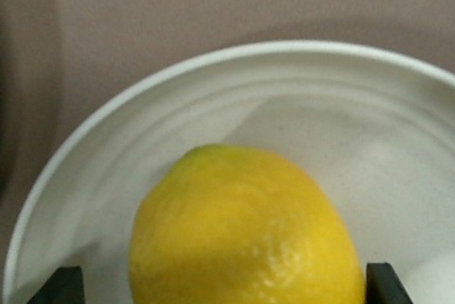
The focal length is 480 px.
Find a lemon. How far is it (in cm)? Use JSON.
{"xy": [248, 283], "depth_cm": 12.0}
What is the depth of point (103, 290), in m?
0.170
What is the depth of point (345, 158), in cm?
15.6
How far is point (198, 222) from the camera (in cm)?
12.6
